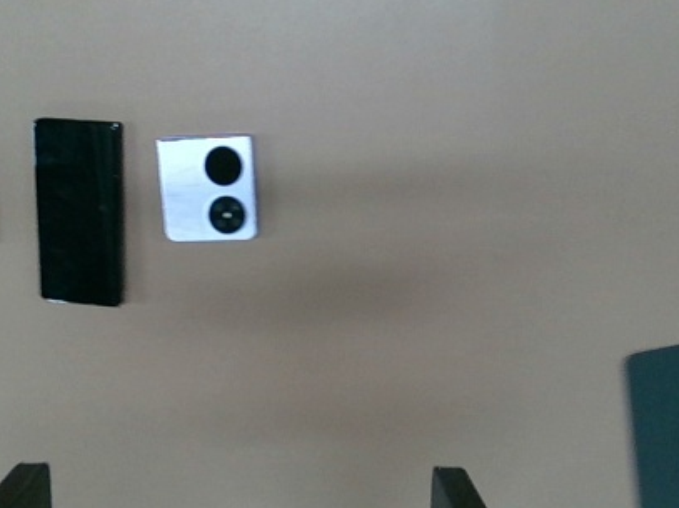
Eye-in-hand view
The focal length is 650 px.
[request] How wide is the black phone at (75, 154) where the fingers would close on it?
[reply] 2.9 in.
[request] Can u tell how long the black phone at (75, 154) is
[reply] 6.1 in.
